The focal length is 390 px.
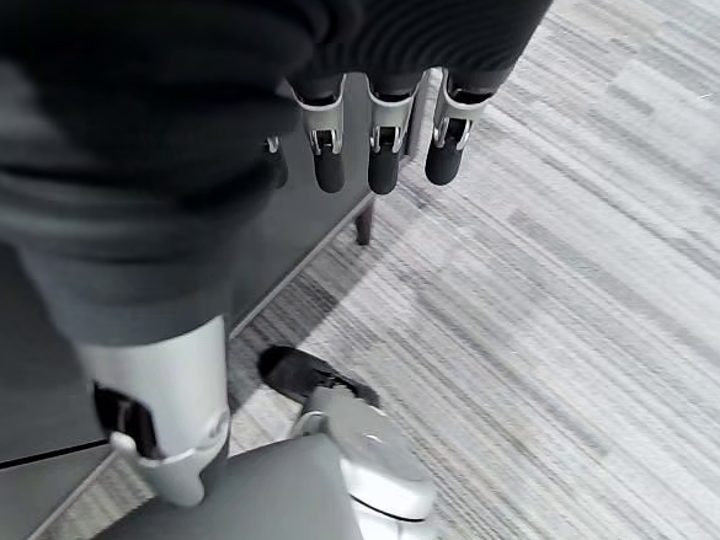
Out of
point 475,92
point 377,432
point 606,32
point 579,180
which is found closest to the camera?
point 475,92

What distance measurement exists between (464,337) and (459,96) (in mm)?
513

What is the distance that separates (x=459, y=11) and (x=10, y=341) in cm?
21.9

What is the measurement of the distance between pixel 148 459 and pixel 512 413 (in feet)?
1.827

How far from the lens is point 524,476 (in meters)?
0.526

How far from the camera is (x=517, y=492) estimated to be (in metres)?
0.520

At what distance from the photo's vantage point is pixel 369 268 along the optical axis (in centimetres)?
63.5

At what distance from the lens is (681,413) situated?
1.768 feet

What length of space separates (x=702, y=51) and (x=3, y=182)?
3.452ft

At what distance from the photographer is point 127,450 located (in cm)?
8.8

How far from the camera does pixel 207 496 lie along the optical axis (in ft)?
0.385

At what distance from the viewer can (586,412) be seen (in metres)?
0.547

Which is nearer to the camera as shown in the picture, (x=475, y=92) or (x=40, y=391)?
(x=475, y=92)

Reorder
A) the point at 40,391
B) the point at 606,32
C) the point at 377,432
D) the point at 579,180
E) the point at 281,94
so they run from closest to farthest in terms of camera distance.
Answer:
the point at 281,94, the point at 40,391, the point at 377,432, the point at 579,180, the point at 606,32

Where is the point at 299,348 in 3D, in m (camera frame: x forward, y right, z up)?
(0.599, -0.094, -0.123)

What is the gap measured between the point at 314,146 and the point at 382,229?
1.594 ft

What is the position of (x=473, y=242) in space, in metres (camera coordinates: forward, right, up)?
(0.640, 0.185, 0.044)

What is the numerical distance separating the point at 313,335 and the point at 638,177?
0.598 metres

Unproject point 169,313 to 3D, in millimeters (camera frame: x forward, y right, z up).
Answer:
(70, -35, -8)

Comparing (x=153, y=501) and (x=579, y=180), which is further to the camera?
(x=579, y=180)

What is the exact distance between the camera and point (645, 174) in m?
0.663

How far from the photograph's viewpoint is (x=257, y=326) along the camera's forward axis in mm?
613

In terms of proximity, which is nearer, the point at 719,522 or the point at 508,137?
the point at 719,522
